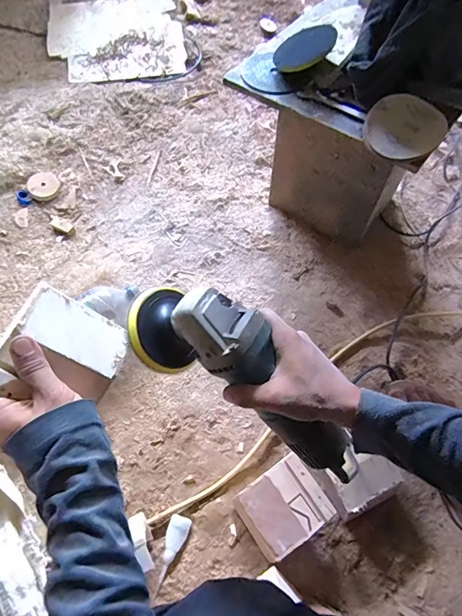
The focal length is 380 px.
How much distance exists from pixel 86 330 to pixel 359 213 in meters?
0.56

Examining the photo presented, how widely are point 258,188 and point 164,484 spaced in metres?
0.64

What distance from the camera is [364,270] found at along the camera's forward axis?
78.9 centimetres

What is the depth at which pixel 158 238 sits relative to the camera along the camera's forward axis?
2.663 feet

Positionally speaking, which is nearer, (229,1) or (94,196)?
(94,196)

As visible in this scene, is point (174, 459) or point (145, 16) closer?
point (174, 459)

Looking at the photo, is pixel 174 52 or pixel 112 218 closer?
pixel 112 218

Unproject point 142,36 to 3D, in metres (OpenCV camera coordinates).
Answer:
(-0.250, -0.760, 1.058)

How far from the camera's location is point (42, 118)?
93.0cm

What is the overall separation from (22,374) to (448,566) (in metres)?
0.65

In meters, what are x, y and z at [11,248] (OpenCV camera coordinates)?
(-0.464, -0.126, 0.799)

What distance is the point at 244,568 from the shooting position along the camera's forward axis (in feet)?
1.83

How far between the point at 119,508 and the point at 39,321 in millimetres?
173

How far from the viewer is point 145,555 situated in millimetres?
485

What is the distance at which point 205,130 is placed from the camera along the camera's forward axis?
3.068ft

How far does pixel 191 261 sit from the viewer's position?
2.588 ft

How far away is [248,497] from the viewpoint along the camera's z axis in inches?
21.55

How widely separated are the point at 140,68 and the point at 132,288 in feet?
2.29

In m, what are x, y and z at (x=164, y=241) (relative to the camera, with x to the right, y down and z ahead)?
(-0.141, -0.141, 0.807)

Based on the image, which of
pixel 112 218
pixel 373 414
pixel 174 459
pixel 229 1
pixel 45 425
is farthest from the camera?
pixel 229 1

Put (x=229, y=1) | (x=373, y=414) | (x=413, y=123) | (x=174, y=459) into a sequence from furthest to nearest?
1. (x=229, y=1)
2. (x=174, y=459)
3. (x=413, y=123)
4. (x=373, y=414)

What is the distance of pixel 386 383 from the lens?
26.76 inches

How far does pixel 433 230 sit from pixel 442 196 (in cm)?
10.1
